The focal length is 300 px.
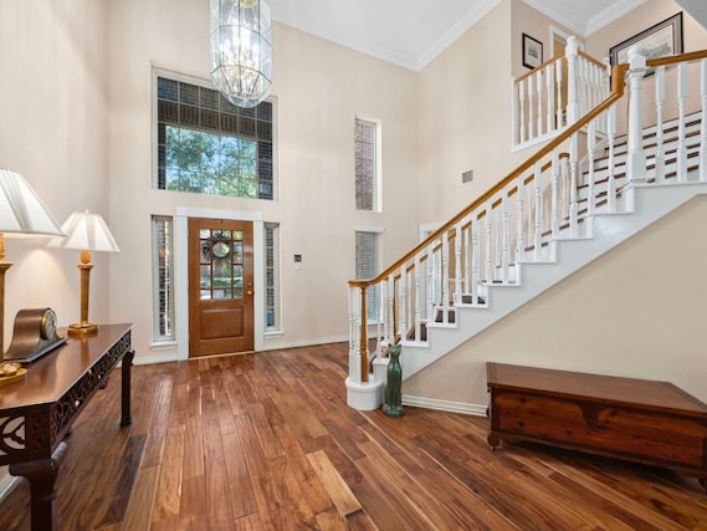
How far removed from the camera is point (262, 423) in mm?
2350

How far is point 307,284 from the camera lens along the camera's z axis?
4.68 m

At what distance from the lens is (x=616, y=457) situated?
1.73m

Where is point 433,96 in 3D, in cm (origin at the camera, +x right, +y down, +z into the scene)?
(142, -300, 531)

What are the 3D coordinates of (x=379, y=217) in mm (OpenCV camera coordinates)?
(463, -851, 5253)

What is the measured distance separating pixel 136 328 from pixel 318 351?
2341mm

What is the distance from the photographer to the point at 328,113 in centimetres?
485

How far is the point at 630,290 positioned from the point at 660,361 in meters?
0.50

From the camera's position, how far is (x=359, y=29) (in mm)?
4785

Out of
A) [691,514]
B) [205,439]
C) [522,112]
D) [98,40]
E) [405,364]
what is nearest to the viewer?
[691,514]

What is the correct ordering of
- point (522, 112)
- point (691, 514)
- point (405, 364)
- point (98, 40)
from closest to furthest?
point (691, 514), point (405, 364), point (98, 40), point (522, 112)

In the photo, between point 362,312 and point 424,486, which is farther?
point 362,312

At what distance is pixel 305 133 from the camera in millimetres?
4667

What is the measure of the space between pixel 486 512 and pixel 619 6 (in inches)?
260

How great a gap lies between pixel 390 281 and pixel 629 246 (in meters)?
1.71

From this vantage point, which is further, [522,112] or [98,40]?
[522,112]

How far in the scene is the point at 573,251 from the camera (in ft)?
7.14

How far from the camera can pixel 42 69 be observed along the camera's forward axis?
7.02 feet

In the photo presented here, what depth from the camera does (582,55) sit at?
3541 millimetres

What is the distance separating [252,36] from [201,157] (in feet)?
7.10

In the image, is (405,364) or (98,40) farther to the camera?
(98,40)

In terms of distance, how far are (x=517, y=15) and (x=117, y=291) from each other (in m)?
6.34

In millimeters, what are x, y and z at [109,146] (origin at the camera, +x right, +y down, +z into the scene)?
(-2921, -1432, 3599)
